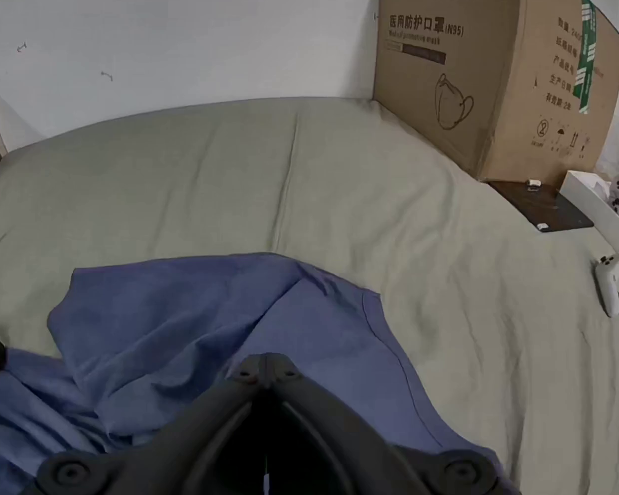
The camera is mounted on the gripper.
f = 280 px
Prompt: Please compute the straight-line distance between point (194, 383) and point (56, 82). Measure in centimetres. Tell me briefly.
Response: About 111.4 cm apart.

Prompt: Distance, point (397, 31) to point (195, 221)? Measure in centimetres. Answer in a sentence.
Response: They're about 80.2 cm apart.

Prompt: Is it point (143, 6) or point (194, 383) that's farther from the camera? Answer in a sentence.
Response: It's point (143, 6).

